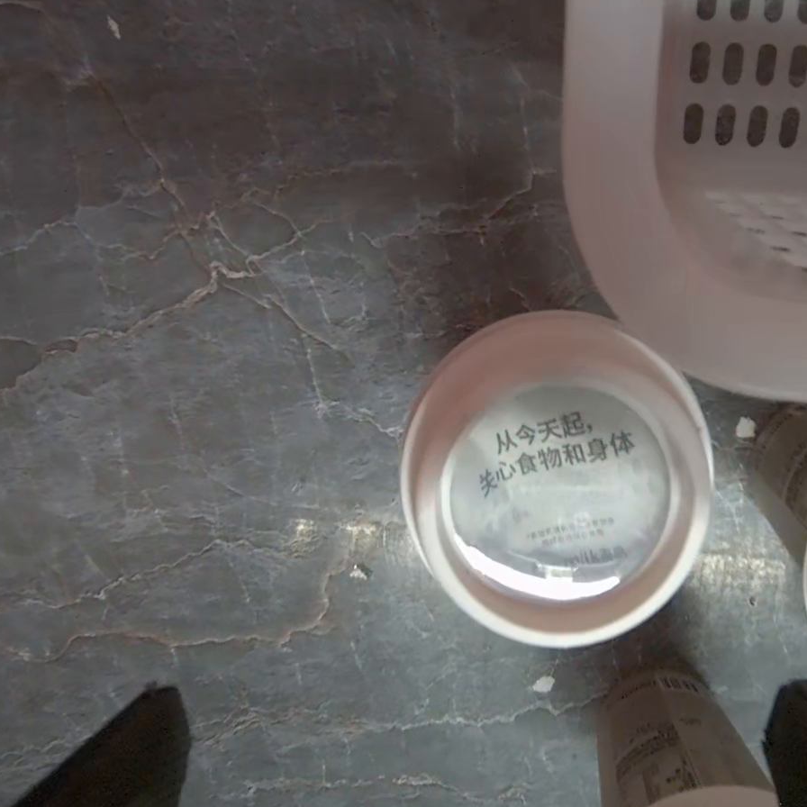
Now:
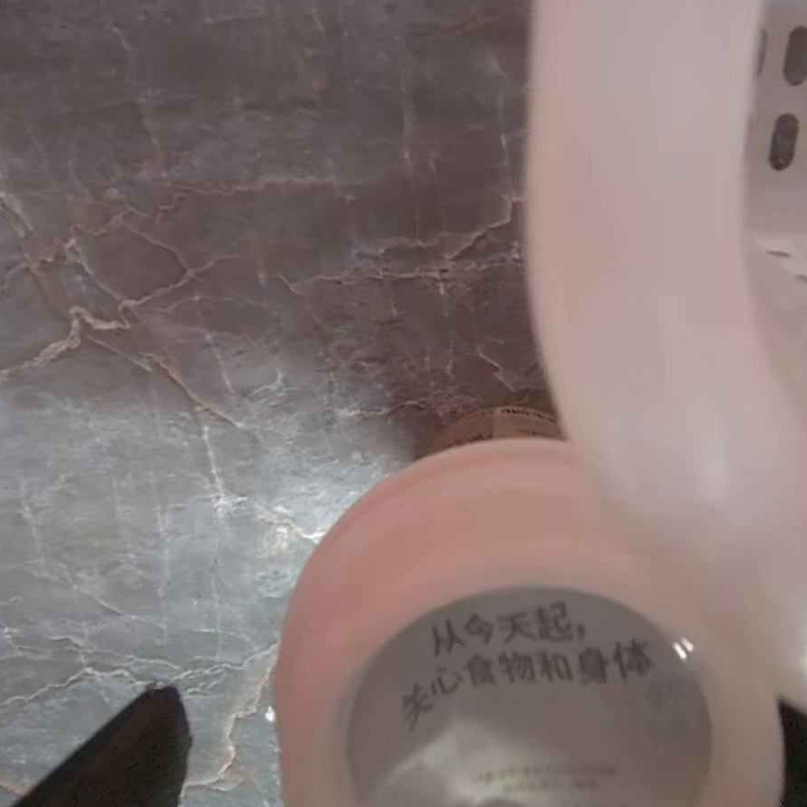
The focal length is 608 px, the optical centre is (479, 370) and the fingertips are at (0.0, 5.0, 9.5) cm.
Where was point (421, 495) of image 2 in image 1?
[483, 347]
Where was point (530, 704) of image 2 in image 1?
[559, 481]
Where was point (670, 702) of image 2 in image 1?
[645, 468]
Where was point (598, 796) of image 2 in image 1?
[603, 540]
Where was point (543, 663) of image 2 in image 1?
[566, 452]
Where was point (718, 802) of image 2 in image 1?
[675, 527]
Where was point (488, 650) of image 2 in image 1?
[531, 448]
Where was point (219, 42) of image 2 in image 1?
[320, 66]
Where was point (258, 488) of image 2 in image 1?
[347, 394]
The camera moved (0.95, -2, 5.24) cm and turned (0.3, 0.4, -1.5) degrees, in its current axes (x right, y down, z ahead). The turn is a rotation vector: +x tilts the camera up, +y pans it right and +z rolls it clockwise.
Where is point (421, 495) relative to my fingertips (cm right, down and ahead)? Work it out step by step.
Match in image 1: (483, 347)
Lens distortion: small
With the camera's turn undone = (483, 347) rotated by (-0.3, -0.4, 1.5) degrees = (479, 350)
Parallax in y = 350 - 495 = -145 px
Pixels from centre = 350 - 370 = -20 px
Depth = (focal length · move down - pixels from centre · move ahead) / parallax = (608 · (-2) - (-20) · 5.24) / (-145) = (-1216 - (-104.8)) / (-145) = -1111.2 / (-145) = 7.7 cm
Right of the camera = (x - centre x) · depth / focal length = (421 - 479) · 7.7 / 608 = -0.7 cm
Down from the camera = (y - centre y) · depth / focal length = (495 - 370) · 7.7 / 608 = 1.6 cm
From the fingertips = (right, down, depth) - fingertips = (-0.7, 1.6, 7.7) - (0.0, 5.0, 9.5) = (-0.7, -3.4, -1.8) cm
If I closed now, would that point be between the fingertips? no
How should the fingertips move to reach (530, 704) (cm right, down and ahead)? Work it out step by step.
Match in image 1: (559, 481)
Lens distortion: small
With the camera's turn undone = (559, 481) rotated by (-0.3, -0.4, 1.5) degrees = (552, 486)
Parallax in y = 486 - 704 = -218 px
Pixels from centre = 486 - 370 = 116 px
Depth = (focal length · move down - pixels from centre · move ahead) / parallax = (608 · (-2) - 116 · 5.24) / (-218) = (-1216 - 607.84) / (-218) = -1823.84 / (-218) = 8.4 cm
Right of the camera ≈ 0.7 cm
Down from the camera ≈ 4.3 cm
From the fingertips = (right, down, depth) - fingertips = (0.7, 4.3, 8.4) - (0.0, 5.0, 9.5) = (0.7, -0.7, -1.1) cm
If I closed now, would that point be between the fingertips? maybe
